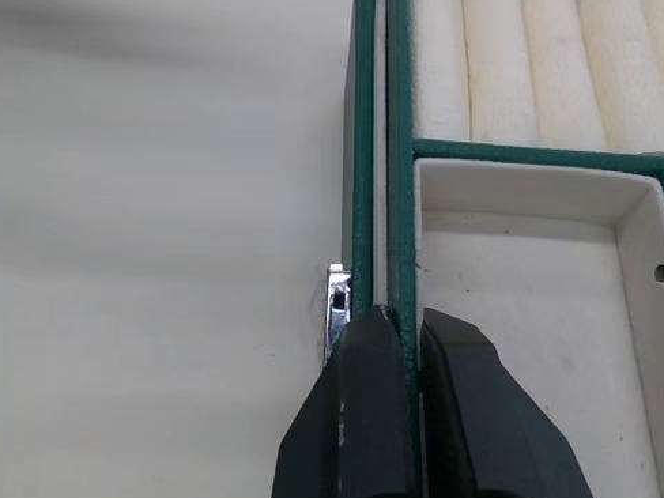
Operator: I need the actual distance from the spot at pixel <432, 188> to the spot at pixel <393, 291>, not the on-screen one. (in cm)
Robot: 2.8 cm.
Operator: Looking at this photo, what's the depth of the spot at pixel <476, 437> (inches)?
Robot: 2.4 in.
